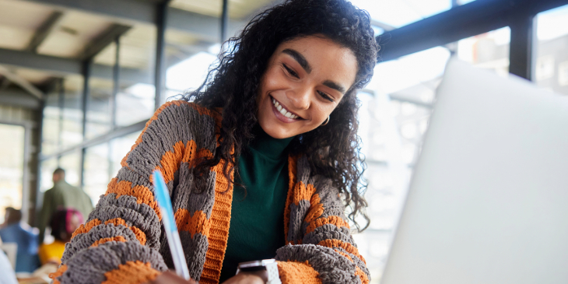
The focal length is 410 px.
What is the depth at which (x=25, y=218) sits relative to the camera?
8148 millimetres

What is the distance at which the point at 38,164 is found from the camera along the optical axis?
8.43m

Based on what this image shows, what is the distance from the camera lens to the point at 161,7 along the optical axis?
13.3 feet

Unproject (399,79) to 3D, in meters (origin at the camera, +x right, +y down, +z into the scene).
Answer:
(0.69, -0.37, 2.49)

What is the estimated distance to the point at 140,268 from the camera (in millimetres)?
476

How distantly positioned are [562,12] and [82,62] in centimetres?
636

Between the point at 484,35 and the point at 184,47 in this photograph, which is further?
the point at 184,47

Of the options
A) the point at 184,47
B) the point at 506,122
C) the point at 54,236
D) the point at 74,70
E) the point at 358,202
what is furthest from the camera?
the point at 74,70

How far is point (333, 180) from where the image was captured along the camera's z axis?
1020mm

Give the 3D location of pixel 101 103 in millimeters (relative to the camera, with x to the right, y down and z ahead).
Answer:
(-2519, -526, 5719)

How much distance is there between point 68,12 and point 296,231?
13.7 feet

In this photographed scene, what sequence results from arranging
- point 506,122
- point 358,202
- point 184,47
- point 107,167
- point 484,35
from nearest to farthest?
point 506,122, point 358,202, point 484,35, point 184,47, point 107,167

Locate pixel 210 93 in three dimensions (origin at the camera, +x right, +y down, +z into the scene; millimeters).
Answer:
(-176, -116, 993)

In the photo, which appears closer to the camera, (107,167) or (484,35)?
(484,35)

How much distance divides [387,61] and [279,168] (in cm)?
120

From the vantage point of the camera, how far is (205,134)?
2.82 ft

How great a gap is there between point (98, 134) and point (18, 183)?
152 inches

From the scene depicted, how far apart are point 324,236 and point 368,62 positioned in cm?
39

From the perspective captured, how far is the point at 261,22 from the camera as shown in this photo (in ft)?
3.20

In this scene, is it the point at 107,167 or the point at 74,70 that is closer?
the point at 107,167

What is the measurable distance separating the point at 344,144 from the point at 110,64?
5188 millimetres

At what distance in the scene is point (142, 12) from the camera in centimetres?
400

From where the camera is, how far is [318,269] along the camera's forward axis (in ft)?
2.29
